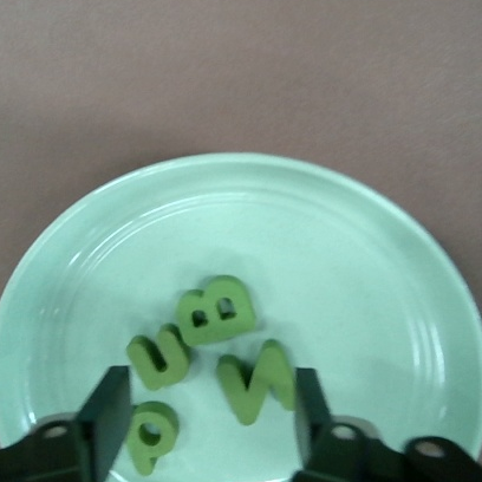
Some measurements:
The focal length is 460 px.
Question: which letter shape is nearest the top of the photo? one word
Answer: B

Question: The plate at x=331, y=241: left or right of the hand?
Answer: right

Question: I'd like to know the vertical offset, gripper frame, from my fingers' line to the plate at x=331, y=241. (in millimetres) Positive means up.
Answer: 57

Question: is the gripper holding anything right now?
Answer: No, the jaws are open and nothing is gripped between them.

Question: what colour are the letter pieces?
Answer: The letter pieces are green.

